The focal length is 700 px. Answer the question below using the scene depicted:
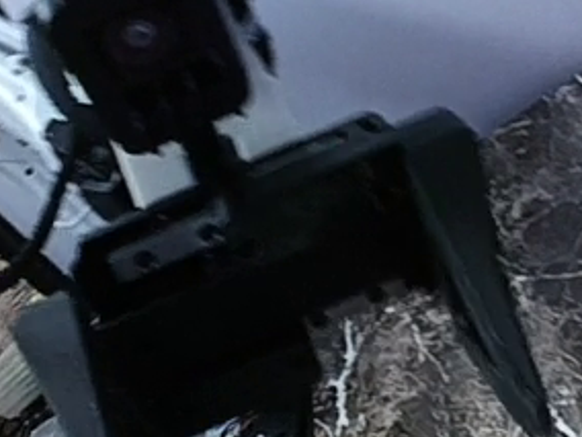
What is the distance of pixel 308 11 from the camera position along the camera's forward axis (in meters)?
0.682

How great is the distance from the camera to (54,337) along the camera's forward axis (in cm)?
17.1

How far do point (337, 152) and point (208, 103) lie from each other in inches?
1.53

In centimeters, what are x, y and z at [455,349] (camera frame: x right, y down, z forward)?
(12.4, 10.1, 52.0)

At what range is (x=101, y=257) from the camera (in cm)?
20.1

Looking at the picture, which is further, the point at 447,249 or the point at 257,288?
the point at 257,288

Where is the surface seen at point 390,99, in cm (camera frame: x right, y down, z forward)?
(10.4, -12.5, 72.8)

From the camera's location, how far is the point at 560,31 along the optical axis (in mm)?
676

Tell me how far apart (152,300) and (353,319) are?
45.7cm

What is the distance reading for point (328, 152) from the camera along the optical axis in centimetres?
19.0

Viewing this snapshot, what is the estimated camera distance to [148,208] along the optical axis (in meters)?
0.203

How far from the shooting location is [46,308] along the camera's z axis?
178 millimetres

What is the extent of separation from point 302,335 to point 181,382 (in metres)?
0.039

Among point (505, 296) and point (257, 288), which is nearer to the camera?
point (505, 296)

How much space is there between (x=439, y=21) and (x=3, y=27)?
438mm

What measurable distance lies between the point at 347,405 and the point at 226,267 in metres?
0.394

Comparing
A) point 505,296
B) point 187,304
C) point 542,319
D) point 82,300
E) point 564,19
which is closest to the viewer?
point 505,296

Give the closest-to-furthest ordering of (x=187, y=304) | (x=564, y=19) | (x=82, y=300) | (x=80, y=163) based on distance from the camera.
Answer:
(x=82, y=300), (x=187, y=304), (x=80, y=163), (x=564, y=19)

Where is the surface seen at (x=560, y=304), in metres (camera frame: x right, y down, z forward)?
(0.192, 0.063, 0.475)

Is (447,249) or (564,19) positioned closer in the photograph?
(447,249)

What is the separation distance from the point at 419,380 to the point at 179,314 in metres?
0.362

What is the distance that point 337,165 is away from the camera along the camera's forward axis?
0.188m

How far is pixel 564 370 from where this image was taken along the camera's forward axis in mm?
431
